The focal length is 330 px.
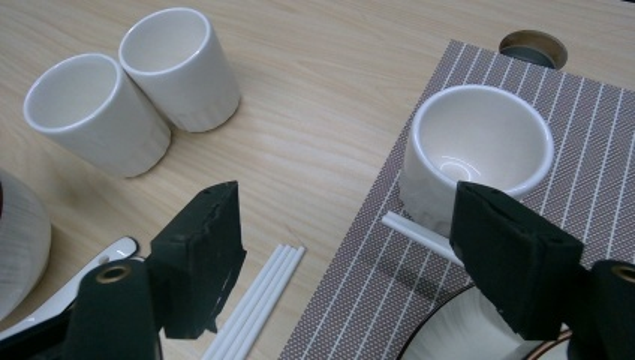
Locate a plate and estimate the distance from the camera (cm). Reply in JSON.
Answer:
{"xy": [451, 332], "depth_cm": 16.5}

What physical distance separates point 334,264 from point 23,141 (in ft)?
0.934

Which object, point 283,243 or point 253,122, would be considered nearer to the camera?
point 283,243

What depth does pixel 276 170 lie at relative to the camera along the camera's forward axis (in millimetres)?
236

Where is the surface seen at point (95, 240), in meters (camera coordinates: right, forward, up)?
(-0.156, 0.226, -0.043)

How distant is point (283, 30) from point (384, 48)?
95mm

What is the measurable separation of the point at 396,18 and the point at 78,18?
0.332 metres

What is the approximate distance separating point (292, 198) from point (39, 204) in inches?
6.23

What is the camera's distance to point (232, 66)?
0.947 feet

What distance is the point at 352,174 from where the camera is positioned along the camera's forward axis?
22.8 cm

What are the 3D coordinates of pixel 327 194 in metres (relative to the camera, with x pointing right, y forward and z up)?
(0.007, 0.223, -0.010)

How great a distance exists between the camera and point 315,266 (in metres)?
0.203

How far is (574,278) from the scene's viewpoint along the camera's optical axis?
65 millimetres

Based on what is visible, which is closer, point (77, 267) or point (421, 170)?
point (421, 170)

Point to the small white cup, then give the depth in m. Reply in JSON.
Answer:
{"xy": [474, 155], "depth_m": 0.200}

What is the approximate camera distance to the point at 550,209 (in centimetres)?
20.2

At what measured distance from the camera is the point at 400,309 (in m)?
0.186

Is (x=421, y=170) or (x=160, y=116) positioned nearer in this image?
(x=421, y=170)

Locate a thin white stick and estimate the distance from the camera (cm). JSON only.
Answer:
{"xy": [420, 234], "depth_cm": 16.7}

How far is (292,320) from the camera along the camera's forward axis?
19.0cm
